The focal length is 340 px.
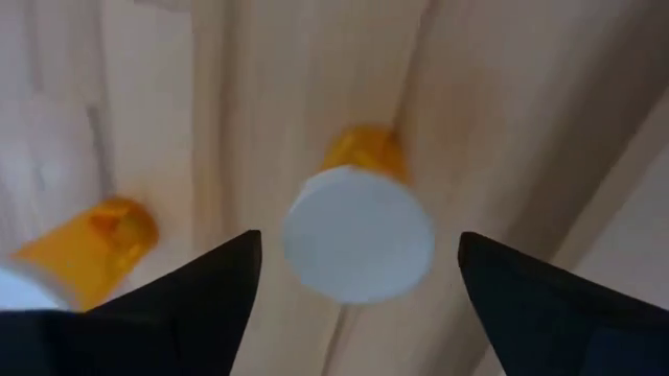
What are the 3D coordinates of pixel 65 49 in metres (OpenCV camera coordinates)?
(-0.126, -0.066, 0.155)

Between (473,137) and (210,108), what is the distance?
0.121 m

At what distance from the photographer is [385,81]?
0.144 metres

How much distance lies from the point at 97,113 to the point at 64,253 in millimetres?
69

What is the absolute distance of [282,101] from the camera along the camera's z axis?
15.3cm

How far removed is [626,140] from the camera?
0.141 m

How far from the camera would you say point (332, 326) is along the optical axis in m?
0.211

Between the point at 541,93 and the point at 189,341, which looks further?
the point at 541,93

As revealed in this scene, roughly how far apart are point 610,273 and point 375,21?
0.553ft

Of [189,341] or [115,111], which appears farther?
[115,111]

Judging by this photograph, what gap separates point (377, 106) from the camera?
0.487 ft

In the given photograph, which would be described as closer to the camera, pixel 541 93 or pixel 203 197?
pixel 541 93

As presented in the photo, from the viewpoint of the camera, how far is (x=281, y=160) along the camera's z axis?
0.166 metres

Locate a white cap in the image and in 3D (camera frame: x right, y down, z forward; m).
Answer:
(359,249), at (0.007, 0.017, 0.101)

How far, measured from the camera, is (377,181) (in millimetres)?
93

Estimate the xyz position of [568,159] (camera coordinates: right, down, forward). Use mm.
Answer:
(102, -14, 148)

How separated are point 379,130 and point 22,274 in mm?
154

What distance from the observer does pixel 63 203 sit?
195 mm
